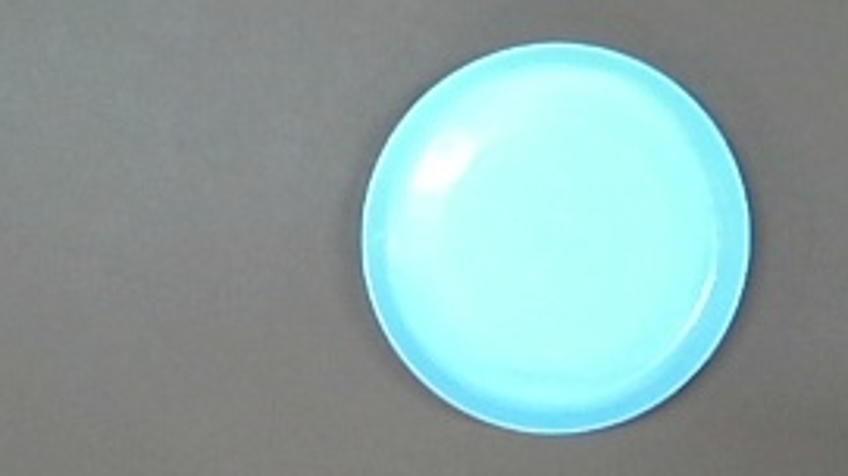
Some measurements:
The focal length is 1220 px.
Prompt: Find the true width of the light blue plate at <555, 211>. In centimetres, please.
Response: 18.5

